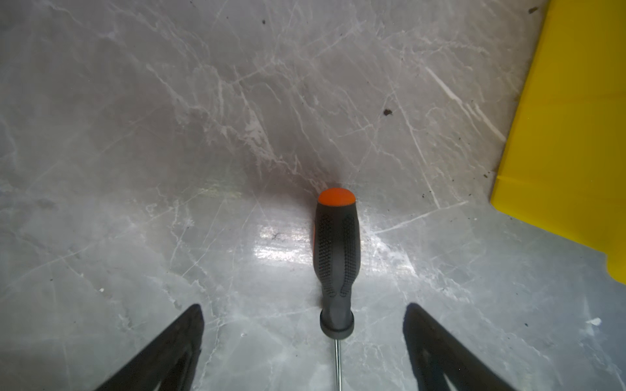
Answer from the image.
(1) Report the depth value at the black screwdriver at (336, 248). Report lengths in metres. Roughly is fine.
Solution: 0.13
